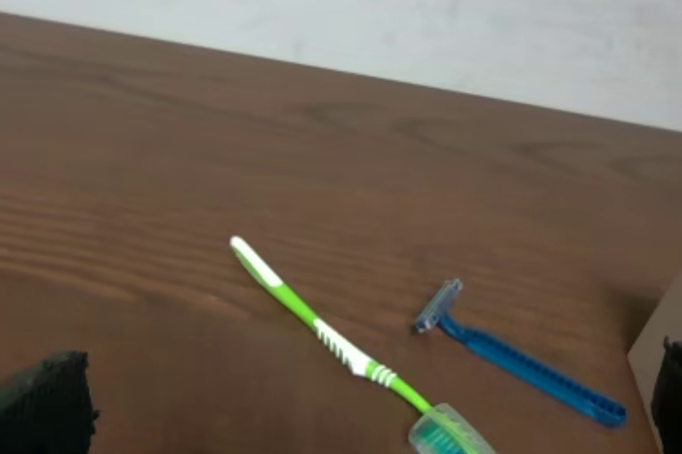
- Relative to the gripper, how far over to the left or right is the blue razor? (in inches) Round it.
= 3 to the right
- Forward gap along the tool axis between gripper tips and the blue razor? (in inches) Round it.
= 7
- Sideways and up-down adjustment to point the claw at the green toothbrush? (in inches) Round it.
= 2 to the right and 6 down
